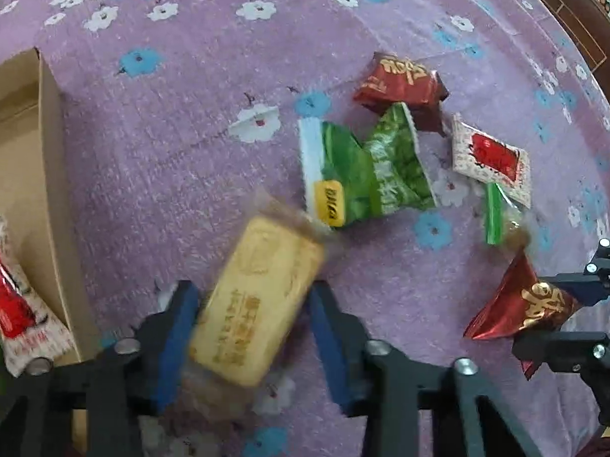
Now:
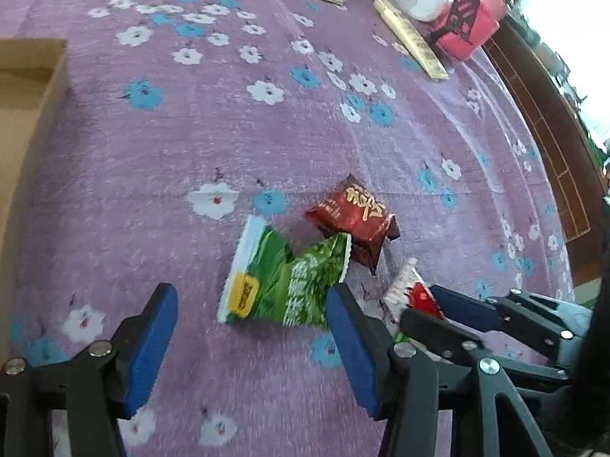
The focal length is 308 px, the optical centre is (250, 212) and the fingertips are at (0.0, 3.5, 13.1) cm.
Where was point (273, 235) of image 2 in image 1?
[334, 129]
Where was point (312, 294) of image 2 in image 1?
[397, 174]
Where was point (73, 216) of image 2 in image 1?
[120, 204]
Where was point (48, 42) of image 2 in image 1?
[21, 56]
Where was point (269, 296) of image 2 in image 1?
[358, 191]
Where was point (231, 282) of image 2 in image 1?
[311, 195]
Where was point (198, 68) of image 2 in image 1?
[179, 16]
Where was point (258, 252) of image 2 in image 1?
[326, 152]
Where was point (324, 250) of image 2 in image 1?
[390, 125]
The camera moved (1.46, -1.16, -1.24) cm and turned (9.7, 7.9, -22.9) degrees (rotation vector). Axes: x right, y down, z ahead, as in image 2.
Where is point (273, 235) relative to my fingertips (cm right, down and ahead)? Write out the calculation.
In image 1: (334, 129)
Lens distortion: too large to triangulate
Depth ≈ 14.0 cm
Right of the camera = (x - centre x) * depth / focal length = (273 - 250) * 14.0 / 308 = 1.0 cm
Down from the camera = (y - centre y) * depth / focal length = (235 - 212) * 14.0 / 308 = 1.0 cm
From the fingertips = (right, down, depth) - fingertips = (1.0, 1.0, 14.0) - (0.0, 3.5, 13.1) = (1.0, -2.5, 0.9) cm
If I closed now, would that point be between the fingertips? no
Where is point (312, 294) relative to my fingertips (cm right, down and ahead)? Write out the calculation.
In image 1: (397, 174)
Lens distortion: too large to triangulate
Depth ≈ 13.3 cm
Right of the camera ≈ 2.8 cm
Down from the camera ≈ 3.7 cm
From the fingertips = (right, down, depth) - fingertips = (2.8, 3.7, 13.3) - (0.0, 3.5, 13.1) = (2.8, 0.2, 0.2) cm
If I closed now, would that point be between the fingertips? maybe
